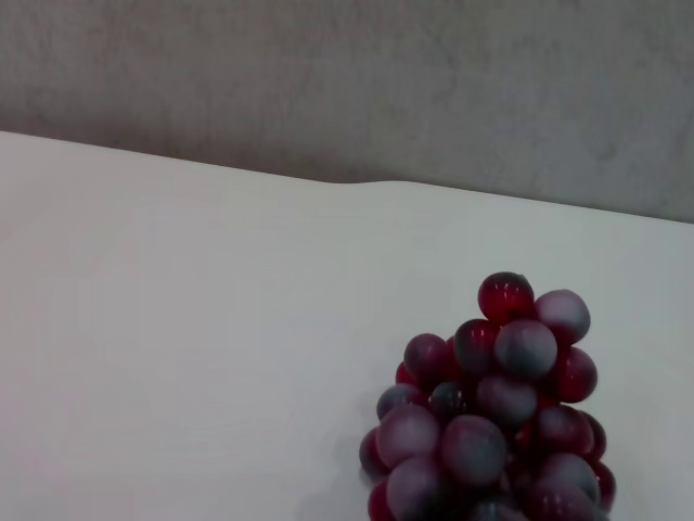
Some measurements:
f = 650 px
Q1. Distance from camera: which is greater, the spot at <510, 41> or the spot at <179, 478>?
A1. the spot at <510, 41>

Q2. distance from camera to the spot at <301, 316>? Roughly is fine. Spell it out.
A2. three hundred twenty-five millimetres

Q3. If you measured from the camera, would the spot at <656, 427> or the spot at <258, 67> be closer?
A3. the spot at <656, 427>

